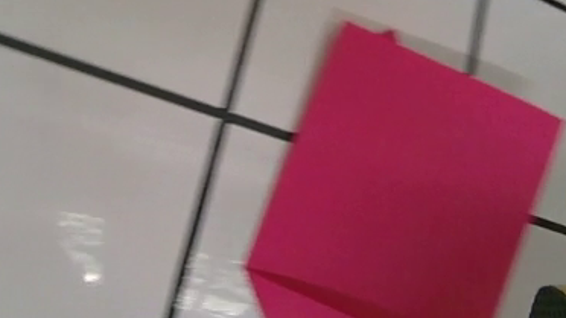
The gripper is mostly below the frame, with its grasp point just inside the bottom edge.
| the paper plane L/R of the jaws | right |
| the paper plane ahead of fingertips along the gripper's axis (inches) | 4.5 |
